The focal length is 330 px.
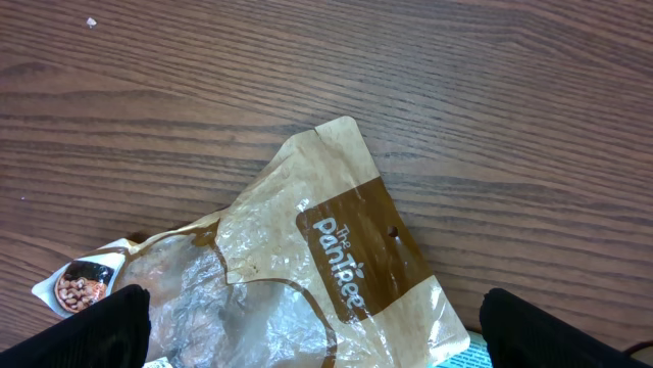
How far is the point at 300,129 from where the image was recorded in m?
0.215

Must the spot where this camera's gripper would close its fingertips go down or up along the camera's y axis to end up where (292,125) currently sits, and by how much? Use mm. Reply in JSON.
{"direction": "up", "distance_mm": 72}

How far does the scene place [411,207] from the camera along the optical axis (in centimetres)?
21.4

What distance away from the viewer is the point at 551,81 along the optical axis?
8.03 inches

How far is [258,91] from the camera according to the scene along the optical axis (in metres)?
0.216

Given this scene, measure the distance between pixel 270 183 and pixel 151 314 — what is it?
10.6 centimetres

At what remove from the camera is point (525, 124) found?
206 millimetres

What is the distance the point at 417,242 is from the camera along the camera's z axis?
21.5 centimetres

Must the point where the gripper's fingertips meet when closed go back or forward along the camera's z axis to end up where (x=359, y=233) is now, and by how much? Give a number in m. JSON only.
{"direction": "forward", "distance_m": 0.095}

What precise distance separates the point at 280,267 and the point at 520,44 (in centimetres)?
20.1

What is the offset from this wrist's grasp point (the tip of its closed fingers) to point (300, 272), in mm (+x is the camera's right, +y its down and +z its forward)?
(-13, 17, 98)

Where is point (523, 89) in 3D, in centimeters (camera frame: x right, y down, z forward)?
(12.5, -5.8, 20.5)

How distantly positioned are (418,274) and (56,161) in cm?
25.3

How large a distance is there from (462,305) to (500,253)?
0.137ft

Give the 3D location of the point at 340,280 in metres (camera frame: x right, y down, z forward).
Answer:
(0.010, 0.056, 0.189)

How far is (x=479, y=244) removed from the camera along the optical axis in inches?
8.36

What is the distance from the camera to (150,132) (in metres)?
0.221

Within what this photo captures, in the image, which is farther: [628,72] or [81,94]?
[81,94]

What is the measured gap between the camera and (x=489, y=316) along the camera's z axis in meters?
0.091

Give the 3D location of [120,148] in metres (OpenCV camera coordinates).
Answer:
(-0.138, -0.023, 0.223)

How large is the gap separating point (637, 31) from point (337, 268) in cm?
23.0

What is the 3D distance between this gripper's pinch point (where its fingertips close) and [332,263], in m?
0.095

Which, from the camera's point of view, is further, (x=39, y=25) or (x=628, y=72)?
(x=39, y=25)

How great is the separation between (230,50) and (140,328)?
17.8 centimetres
